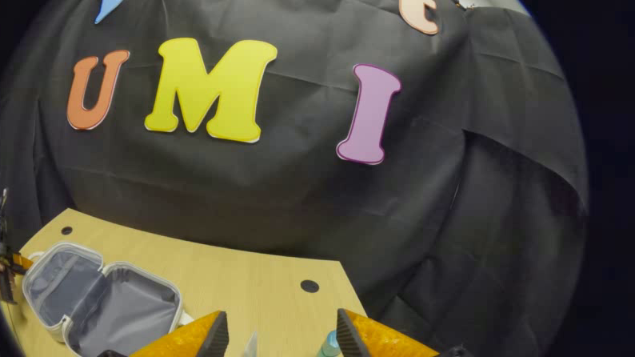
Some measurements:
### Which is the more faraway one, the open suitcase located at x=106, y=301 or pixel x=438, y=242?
Pixel x=438, y=242

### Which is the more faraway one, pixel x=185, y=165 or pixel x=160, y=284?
Pixel x=185, y=165

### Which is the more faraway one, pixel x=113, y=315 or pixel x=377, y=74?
Pixel x=377, y=74

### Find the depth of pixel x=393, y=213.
31.3 inches

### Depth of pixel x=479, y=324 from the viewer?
24.0 inches

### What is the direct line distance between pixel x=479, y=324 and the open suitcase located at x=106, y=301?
44.3 inches

